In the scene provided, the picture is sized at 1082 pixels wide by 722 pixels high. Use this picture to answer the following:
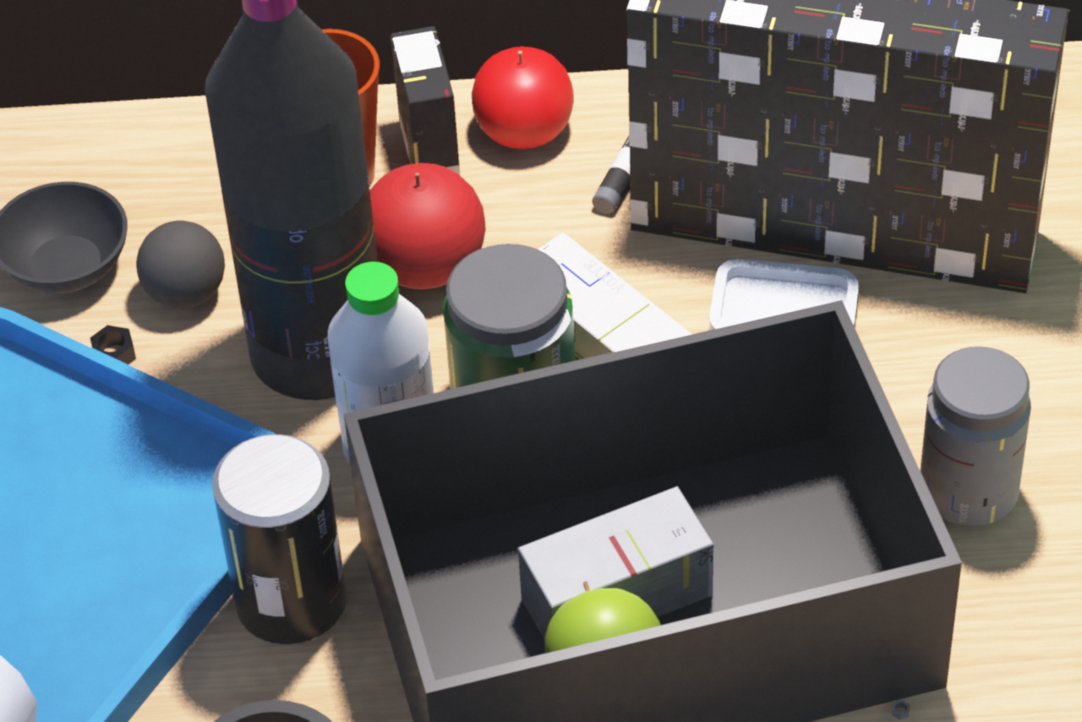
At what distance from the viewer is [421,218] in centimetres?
185.7

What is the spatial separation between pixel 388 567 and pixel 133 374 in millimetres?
298

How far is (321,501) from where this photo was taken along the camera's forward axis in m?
1.65

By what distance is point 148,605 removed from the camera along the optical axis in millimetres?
1751

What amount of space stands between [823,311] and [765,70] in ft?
0.55

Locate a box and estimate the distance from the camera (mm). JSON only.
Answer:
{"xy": [623, 557], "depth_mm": 1698}

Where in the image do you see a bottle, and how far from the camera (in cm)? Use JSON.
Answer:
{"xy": [377, 345], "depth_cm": 172.6}

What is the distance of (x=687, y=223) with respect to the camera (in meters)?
1.92

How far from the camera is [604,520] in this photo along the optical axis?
1.72 m

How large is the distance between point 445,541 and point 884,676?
28.1cm

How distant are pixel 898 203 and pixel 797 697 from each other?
357 mm

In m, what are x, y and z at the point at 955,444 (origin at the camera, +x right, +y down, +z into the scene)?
(0.240, 0.048, 1.713)

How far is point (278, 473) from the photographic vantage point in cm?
166.1

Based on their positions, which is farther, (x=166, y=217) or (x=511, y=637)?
(x=166, y=217)

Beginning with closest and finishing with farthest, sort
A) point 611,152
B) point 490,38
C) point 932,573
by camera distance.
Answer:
point 932,573 < point 611,152 < point 490,38

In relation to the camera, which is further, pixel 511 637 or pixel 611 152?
pixel 611 152

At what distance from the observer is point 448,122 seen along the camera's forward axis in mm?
1928

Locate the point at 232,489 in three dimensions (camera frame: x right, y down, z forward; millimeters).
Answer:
(-172, 72, 1654)

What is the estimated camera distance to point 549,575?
5.550 ft
